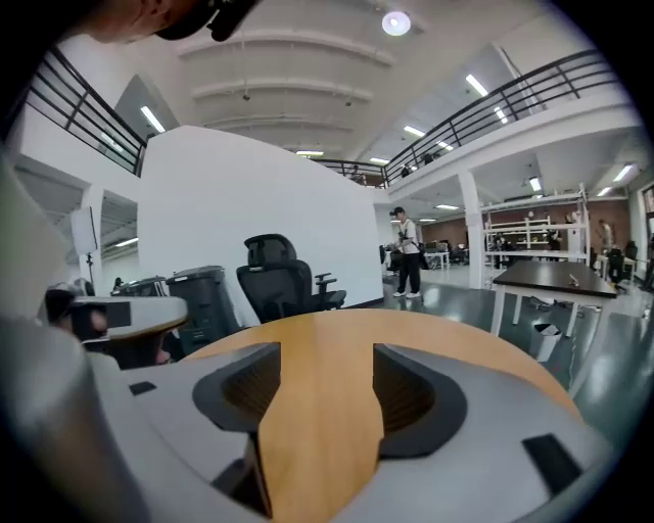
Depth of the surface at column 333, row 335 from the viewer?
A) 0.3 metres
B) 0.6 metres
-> B
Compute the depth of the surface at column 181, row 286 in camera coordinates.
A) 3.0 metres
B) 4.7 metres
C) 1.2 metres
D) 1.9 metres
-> C
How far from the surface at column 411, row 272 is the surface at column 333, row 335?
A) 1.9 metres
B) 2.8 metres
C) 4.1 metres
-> B
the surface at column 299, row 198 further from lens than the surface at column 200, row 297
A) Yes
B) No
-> A
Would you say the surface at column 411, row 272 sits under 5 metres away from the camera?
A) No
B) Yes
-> B
